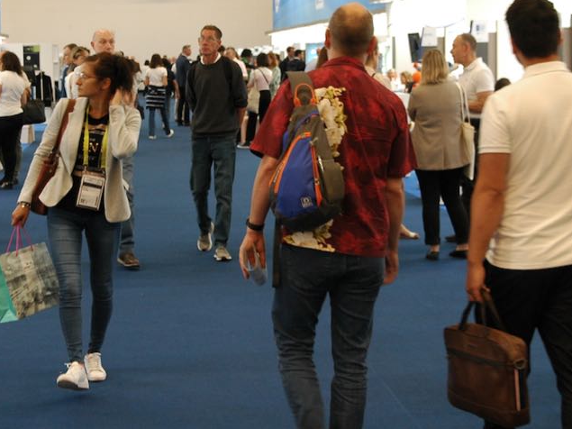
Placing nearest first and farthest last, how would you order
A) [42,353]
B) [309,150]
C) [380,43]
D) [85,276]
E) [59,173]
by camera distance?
[309,150], [59,173], [42,353], [85,276], [380,43]

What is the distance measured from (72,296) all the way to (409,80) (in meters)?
9.44

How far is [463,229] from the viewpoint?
6.96 m

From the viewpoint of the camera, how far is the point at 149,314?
547 centimetres

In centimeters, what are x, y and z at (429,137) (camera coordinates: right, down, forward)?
(90, -49, 658)

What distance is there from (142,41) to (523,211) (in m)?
34.6

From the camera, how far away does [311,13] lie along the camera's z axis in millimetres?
26993

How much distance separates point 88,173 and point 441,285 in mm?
2824

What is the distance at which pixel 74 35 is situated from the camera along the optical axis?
3594 centimetres

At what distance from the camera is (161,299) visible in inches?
229

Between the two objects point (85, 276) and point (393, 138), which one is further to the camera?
point (85, 276)

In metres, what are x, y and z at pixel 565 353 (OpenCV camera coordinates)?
(0.76, 0.38, 2.84)

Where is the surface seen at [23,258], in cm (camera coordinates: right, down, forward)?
(-103, 17, 402)

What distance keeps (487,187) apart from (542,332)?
0.47 meters

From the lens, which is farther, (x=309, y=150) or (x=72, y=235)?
(x=72, y=235)

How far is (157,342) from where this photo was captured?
16.0 ft

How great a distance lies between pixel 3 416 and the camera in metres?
3.81

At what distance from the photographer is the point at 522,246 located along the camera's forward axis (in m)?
2.76

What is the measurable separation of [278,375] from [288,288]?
1522mm

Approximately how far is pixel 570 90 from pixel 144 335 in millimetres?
2856

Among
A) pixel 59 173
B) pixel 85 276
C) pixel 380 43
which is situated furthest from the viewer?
pixel 380 43

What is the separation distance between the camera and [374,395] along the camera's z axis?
4074 mm

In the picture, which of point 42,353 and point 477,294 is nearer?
point 477,294
